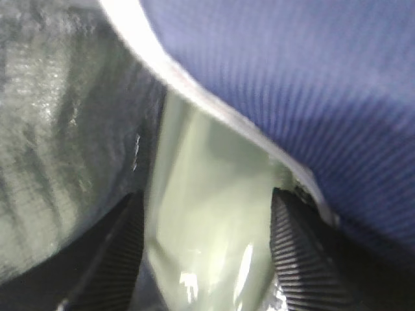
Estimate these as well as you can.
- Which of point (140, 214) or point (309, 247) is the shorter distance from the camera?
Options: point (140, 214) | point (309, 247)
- point (309, 247)
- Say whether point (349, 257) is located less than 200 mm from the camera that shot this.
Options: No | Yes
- Yes
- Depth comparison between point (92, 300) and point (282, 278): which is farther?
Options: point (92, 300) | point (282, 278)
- point (282, 278)
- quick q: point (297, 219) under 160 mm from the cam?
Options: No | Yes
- Yes
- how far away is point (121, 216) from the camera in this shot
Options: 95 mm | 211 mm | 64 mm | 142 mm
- 95 mm
